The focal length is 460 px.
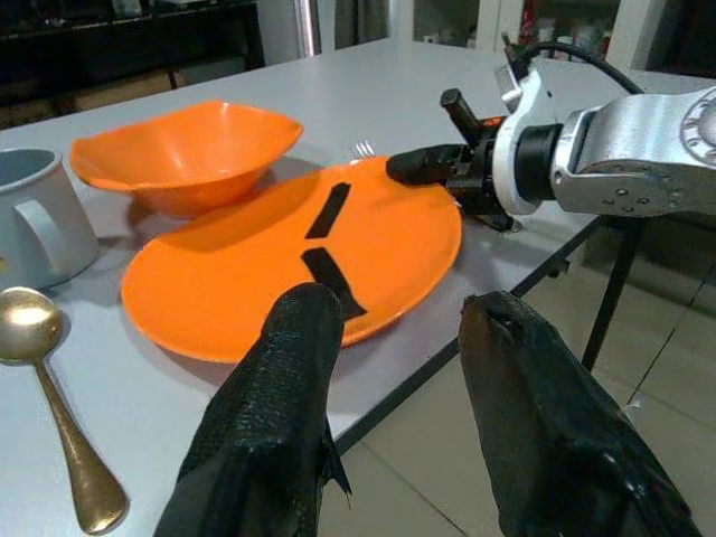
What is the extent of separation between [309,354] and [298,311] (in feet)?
0.038

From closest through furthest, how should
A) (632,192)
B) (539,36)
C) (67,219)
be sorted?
(632,192), (67,219), (539,36)

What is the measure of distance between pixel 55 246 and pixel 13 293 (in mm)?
45

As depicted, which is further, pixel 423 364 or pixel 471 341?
pixel 423 364

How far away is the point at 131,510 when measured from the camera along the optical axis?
197 mm

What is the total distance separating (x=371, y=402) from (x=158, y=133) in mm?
357

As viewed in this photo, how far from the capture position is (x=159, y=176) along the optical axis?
43.2cm

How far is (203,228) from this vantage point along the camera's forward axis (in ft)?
1.171

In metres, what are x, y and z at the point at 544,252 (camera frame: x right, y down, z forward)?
(0.132, -0.015, 0.334)

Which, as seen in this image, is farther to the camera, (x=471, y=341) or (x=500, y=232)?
(x=500, y=232)

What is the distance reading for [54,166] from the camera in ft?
0.988

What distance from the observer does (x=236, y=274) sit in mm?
317

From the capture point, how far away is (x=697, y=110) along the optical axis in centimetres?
21.3

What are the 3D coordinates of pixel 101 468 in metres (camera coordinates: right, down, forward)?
(-0.123, 0.091, 0.211)

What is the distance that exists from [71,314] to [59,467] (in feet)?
0.393

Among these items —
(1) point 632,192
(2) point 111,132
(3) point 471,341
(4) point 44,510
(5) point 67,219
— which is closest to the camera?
(3) point 471,341

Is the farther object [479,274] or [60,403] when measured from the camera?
[479,274]

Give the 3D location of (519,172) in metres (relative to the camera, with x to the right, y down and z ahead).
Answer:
(0.095, -0.061, 0.278)

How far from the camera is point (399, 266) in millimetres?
301

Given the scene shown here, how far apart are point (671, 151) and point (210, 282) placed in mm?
276

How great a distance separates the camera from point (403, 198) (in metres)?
0.354

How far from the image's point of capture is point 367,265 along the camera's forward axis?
12.19 inches

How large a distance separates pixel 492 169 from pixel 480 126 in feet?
0.130
